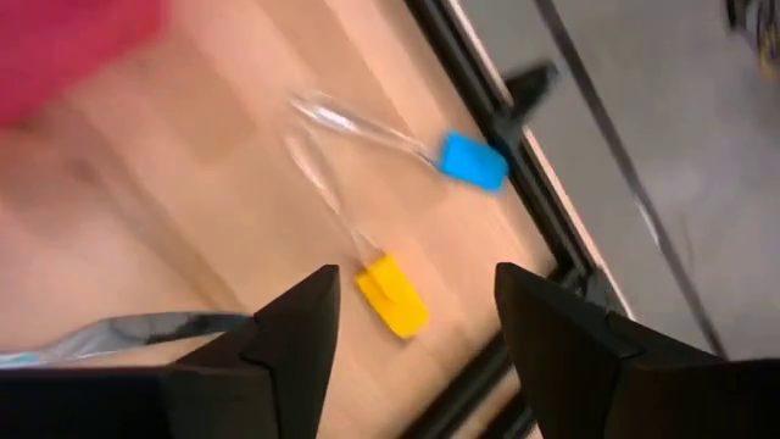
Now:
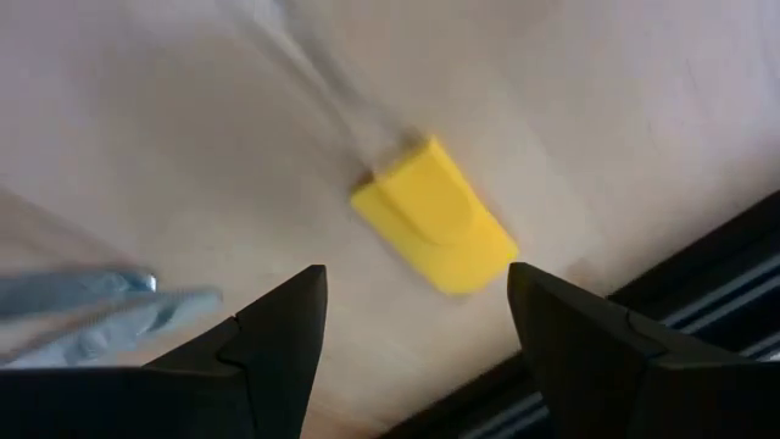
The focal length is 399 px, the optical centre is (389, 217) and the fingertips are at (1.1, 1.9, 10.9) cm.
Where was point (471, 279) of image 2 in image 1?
[410, 327]
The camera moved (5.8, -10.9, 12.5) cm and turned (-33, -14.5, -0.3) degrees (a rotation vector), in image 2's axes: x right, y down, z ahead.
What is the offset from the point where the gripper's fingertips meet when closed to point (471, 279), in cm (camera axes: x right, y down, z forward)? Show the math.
Same point in image 1: (410, 327)
Lens distortion: small
Without the rotation = (410, 327) rotated by (33, 14.5, 0.3) degrees = (519, 89)
Disparity in y = 89 - 279 = -190 px
Pixels from centre = 89 - 217 = -128 px
Depth = (focal length * move down - pixels from centre * move ahead) / disparity = (399 * (-10.9) - (-128) * 12.5) / (-190) = (-4349.1 - (-1600)) / (-190) = -2749.1 / (-190) = 14.5 cm
Right of the camera = (x - centre x) * depth / focal length = (471 - 389) * 14.5 / 399 = 3.0 cm
Down from the camera = (y - centre y) * depth / focal length = (279 - 217) * 14.5 / 399 = 2.3 cm
From the fingertips = (right, down, depth) - fingertips = (3.0, 2.3, 14.5) - (1.1, 1.9, 10.9) = (1.9, 0.4, 3.6) cm
Between the fingers? no
